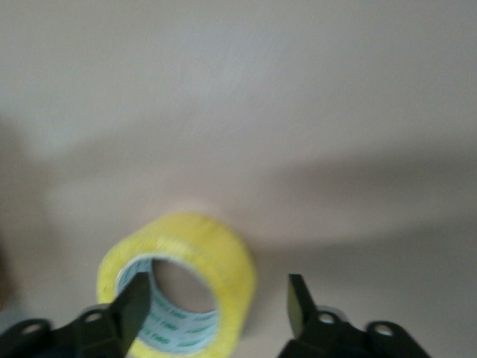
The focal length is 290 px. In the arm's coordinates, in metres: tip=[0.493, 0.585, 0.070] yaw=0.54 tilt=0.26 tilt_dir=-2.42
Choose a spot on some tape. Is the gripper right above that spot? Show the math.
Tape: at (192, 240)
Where the gripper would land: (247, 242)
Error right in the image ≈ -0.028 m
Error up in the image ≈ 0.015 m
Image right, in the arm's axes = (cos(yaw), sin(yaw)) = (cos(0.54), sin(0.54)) = (0.858, 0.514)
Image up, in the arm's axes = (-sin(yaw), cos(yaw)) = (-0.514, 0.858)
Move = error right * image right + error up * image up = -0.028 * (0.858, 0.514) + 0.015 * (-0.514, 0.858) = (-0.032, -0.002) m
New position = tip + move = (0.493, 0.585) + (-0.032, -0.002) = (0.461, 0.583) m
Length of the move = sqrt((-0.032)^2 + (-0.002)^2) = 0.032 m
Lined up (within 0.02 m)? 0.032 >= 0.02, so no
